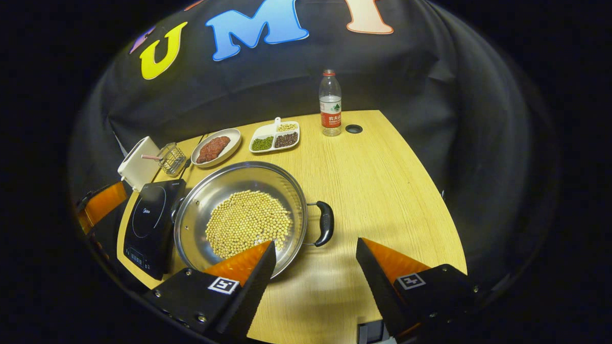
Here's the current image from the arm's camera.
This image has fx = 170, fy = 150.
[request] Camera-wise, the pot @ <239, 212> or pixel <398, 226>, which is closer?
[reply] Pixel <398, 226>.
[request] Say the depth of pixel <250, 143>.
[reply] Around 49.1 centimeters.
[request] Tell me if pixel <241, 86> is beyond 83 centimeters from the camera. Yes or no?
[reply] No.
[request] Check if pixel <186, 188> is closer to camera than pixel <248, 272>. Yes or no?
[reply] No.
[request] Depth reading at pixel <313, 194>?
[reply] Around 33.3 centimeters.
